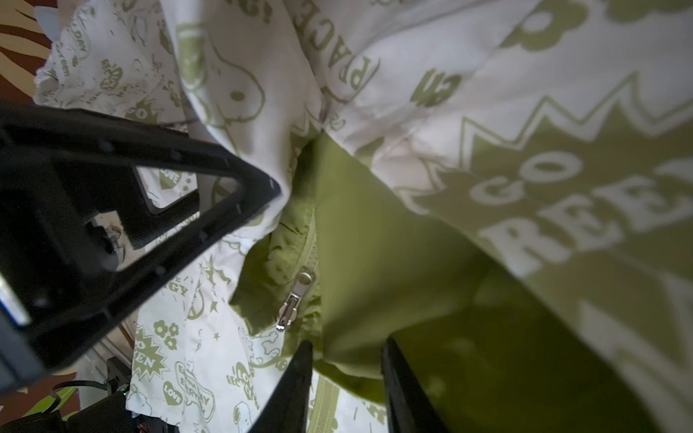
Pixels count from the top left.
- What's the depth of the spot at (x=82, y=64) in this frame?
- roughly 29.8 centimetres
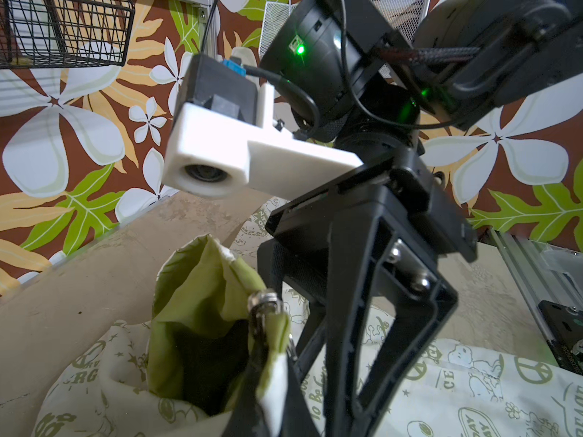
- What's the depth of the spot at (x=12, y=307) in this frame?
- roughly 29.5 centimetres
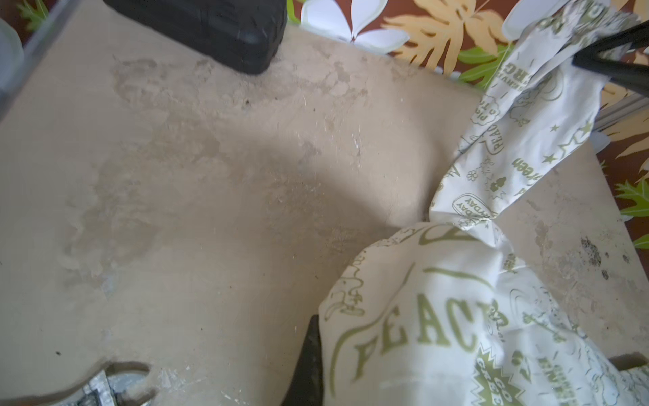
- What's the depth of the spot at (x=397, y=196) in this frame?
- roughly 36.8 centimetres
